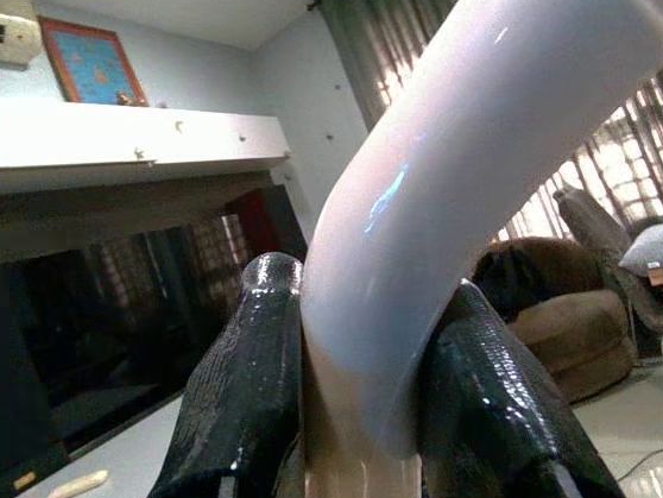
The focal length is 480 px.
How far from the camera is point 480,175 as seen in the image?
0.062m

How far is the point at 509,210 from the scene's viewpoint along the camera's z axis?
0.219ft

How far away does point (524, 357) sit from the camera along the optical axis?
6.2 cm

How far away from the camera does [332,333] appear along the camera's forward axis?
6.7cm

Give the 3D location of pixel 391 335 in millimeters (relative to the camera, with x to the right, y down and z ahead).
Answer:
(8, 12, 65)

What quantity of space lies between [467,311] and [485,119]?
2.5 centimetres

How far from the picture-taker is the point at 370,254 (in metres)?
0.065

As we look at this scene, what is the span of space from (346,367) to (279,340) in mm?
11

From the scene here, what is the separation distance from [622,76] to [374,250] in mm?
38

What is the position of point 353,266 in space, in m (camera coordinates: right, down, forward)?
(0.003, 0.002, 0.066)

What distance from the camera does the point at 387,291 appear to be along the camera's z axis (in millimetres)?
64

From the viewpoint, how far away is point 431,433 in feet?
0.218

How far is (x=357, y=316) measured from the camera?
0.066 meters

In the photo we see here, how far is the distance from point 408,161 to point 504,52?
0.017m

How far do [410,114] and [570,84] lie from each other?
2.0 cm

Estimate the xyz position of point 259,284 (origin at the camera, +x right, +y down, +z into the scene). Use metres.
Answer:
(-0.012, 0.006, 0.077)

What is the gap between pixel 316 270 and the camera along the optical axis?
2.78 inches
